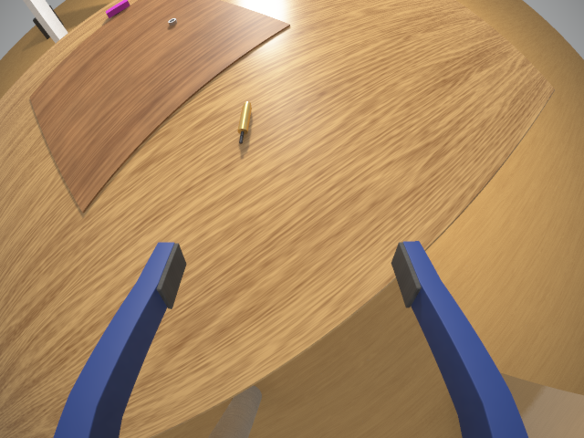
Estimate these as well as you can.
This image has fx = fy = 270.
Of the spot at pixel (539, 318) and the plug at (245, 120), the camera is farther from the spot at pixel (539, 318).
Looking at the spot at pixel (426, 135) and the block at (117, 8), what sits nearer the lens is the spot at pixel (426, 135).
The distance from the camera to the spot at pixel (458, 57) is 30.0 centimeters.
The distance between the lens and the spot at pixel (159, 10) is 34.3 centimeters.
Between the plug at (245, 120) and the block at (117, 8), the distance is 48.0 centimeters.
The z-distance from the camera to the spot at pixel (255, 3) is 33.4 centimeters.
